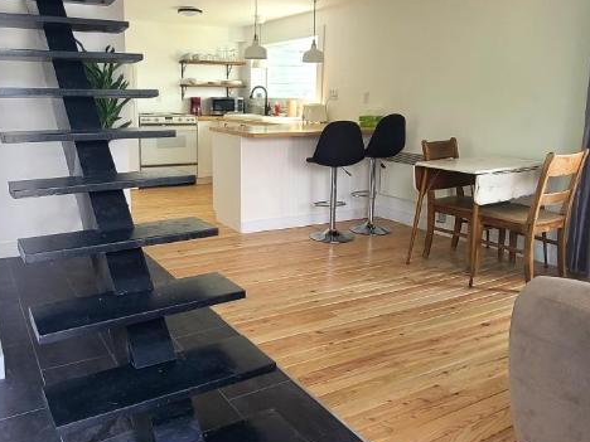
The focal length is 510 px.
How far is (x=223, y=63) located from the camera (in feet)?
25.3

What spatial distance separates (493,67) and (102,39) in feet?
10.3

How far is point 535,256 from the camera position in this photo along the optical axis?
412 centimetres

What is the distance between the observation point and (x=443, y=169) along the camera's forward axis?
3635 mm

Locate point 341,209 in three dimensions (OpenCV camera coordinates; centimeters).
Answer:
(44, -13, 517)

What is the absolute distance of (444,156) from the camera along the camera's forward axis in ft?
13.9

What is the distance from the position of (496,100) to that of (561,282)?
2954mm

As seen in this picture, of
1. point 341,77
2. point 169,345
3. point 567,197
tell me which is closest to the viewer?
point 169,345

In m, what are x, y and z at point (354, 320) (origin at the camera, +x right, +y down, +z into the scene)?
(0.33, 0.55, 2.94)

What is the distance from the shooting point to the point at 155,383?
1736 mm

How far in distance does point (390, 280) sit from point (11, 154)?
2.89 m

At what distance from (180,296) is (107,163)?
79cm

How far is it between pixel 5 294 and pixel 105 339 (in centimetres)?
100

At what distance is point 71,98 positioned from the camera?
2343 mm

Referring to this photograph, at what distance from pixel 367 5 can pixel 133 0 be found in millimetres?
2564

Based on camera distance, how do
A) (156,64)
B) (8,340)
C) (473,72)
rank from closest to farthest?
(8,340)
(473,72)
(156,64)

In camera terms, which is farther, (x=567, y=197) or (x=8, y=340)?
(x=567, y=197)

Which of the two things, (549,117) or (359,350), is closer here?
(359,350)

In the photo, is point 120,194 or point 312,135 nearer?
point 120,194

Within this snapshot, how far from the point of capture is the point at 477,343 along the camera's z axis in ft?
8.90

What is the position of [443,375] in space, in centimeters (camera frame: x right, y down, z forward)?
(66, 70, 240)

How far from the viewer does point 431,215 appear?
3877mm

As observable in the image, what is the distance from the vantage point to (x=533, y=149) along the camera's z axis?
13.2 feet
